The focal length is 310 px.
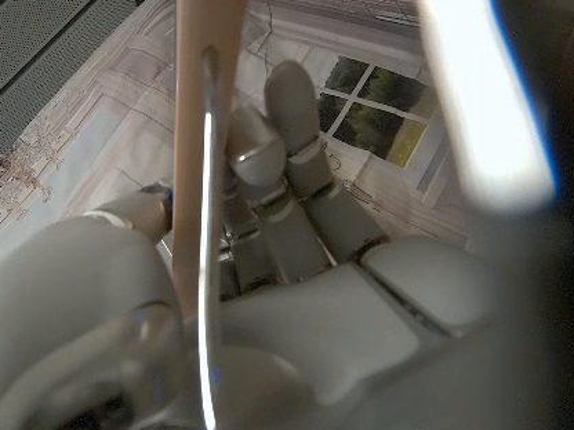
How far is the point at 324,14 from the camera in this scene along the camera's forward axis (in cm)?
66.6

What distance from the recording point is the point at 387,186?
1.674 feet

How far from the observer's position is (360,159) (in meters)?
0.528

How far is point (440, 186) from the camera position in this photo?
509 millimetres

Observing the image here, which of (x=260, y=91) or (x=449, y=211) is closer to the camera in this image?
(x=449, y=211)

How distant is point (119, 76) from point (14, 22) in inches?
34.15

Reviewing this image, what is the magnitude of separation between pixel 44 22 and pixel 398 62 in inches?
49.78

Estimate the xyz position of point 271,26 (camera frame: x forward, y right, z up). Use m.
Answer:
(0.673, -0.039, 0.379)

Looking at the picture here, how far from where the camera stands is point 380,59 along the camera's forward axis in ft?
2.010

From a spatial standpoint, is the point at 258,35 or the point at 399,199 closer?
the point at 399,199

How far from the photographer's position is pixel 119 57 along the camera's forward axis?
0.551m

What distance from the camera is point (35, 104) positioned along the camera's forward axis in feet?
3.633

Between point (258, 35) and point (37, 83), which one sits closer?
point (258, 35)

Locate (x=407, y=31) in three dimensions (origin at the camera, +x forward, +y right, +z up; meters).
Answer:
(0.630, 0.217, 0.317)

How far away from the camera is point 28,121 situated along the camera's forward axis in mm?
1110

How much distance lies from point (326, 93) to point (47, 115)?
0.541 metres

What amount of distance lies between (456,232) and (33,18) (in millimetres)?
1442
